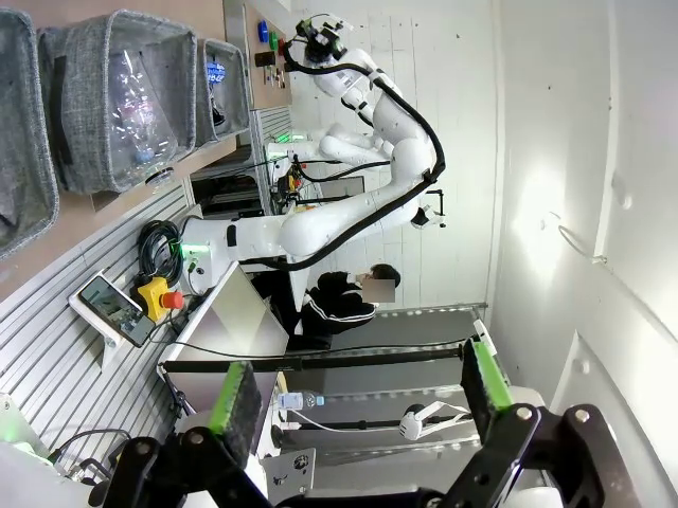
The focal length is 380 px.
<question>Compute the norm of the vector from the point at (520, 146) to the point at (463, 51). Answer in feet. Digits only.</question>
<answer>3.4</answer>
<question>What's the 3D distance the point at (614, 115) to the point at (132, 90)? Answer in feet. Digits only.</question>
<answer>7.3</answer>
<question>What margin of depth does the point at (595, 223) have over the point at (614, 115)? Answer in feet. Digits only.</question>
<answer>1.2</answer>
<question>How far does the camera sit from the point at (46, 328)? Answer in feet. Digits only.</question>
<answer>1.6</answer>
<question>Is the point at (463, 51) or is the point at (132, 90) the farther one from the camera?</question>
<answer>point at (463, 51)</answer>
